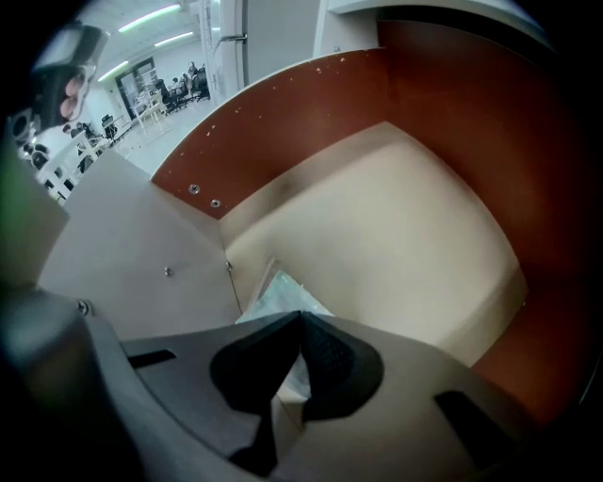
Next: the spot at (413, 207) or the spot at (228, 208), which is closer to the camera? the spot at (413, 207)
Determine whether the spot at (216, 127) or the spot at (197, 175) is closer to the camera. the spot at (216, 127)
How far back from the lens is the spot at (358, 266)? 109 mm
Is the spot at (188, 194) less than 100 mm out from the lens? no
What distance separates the spot at (344, 233) from the camera? 119 mm
How far is the spot at (228, 208) located from the spot at (358, 266)? 173 mm
